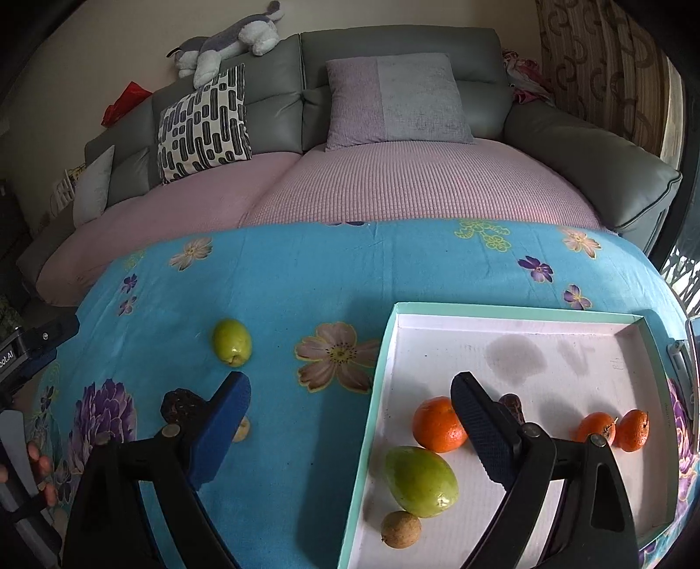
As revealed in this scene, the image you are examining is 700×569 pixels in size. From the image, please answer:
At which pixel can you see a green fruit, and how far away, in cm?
(231, 342), 21.8 cm

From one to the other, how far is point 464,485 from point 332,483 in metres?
0.090

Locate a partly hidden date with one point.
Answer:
(512, 403)

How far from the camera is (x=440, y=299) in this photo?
9.85 inches

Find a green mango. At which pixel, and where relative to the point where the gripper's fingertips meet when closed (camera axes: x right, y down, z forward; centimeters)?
[422,481], offset (3.9, 6.2, -1.1)

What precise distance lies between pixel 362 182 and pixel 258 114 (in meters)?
0.635

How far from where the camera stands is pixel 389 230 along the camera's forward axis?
0.337 metres

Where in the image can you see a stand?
(693, 345)

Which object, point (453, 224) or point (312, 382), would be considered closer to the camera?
point (312, 382)

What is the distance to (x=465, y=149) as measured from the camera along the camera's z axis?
532mm

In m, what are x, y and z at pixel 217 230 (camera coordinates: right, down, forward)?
(-0.262, -0.141, 0.476)

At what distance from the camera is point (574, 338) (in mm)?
189

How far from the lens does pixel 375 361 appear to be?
0.713 ft

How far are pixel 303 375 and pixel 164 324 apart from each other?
8.00 inches

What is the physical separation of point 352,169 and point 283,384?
450mm

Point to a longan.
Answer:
[400,529]

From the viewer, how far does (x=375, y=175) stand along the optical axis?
463 millimetres

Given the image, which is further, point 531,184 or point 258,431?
point 531,184

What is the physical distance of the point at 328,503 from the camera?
14.3 cm

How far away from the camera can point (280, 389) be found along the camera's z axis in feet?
0.687

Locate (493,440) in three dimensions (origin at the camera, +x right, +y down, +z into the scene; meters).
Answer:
(0.048, 0.046, 0.070)

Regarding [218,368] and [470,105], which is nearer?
[218,368]
